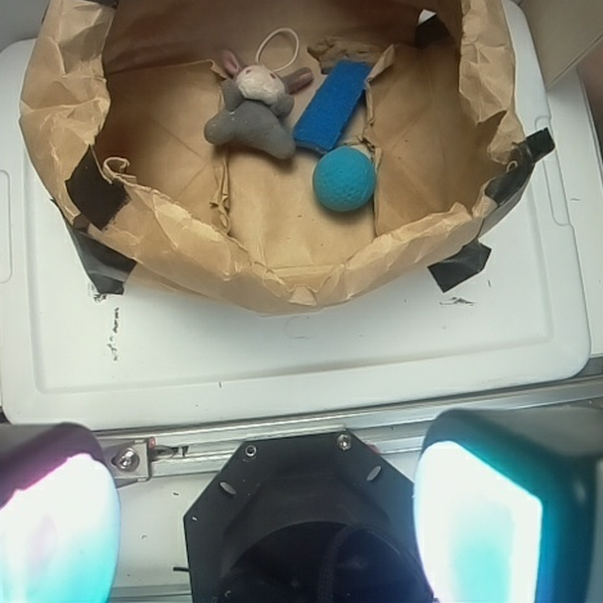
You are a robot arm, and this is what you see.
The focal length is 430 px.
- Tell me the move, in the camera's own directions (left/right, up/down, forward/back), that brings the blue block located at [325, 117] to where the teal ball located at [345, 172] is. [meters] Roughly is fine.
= 0.01 right, 0.04 down and 0.01 back
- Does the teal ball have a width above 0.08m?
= Nope
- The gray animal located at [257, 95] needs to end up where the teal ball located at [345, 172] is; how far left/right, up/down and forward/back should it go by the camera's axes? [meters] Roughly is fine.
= 0.05 right, 0.05 down and 0.00 back
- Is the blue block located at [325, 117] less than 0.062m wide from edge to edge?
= Yep
